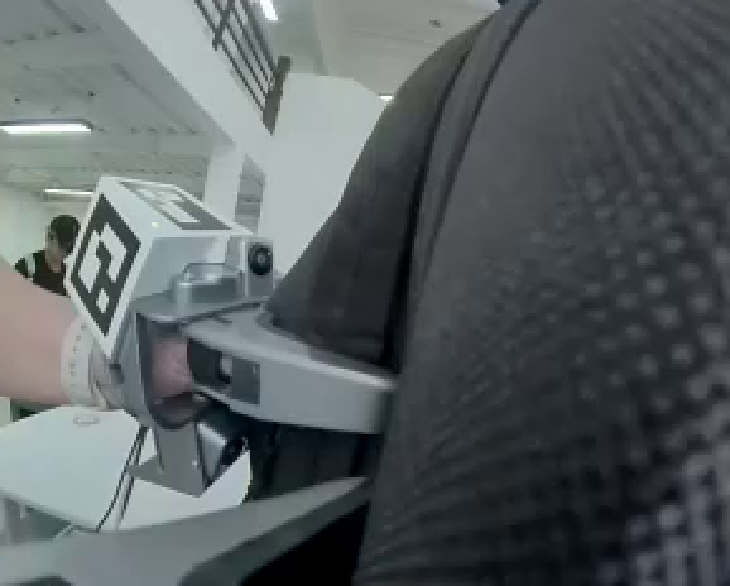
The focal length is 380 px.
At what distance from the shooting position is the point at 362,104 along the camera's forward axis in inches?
160.39

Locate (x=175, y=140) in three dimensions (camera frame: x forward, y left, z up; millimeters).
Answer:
(3660, 1933, 1468)

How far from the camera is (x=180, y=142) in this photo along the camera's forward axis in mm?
3649

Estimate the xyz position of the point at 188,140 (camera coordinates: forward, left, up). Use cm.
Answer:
(362.7, 178.1, 145.1)

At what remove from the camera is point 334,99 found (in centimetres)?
407.6

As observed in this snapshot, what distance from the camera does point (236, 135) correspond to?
3.197 metres

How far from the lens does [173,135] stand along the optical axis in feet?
12.028

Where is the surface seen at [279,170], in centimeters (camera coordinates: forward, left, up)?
(413.7, 96.2, 130.7)

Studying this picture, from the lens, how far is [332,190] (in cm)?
409.4

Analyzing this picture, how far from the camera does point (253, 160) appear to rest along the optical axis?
3.664 m

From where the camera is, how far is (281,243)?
4.144 m

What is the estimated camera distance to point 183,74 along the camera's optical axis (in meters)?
2.277
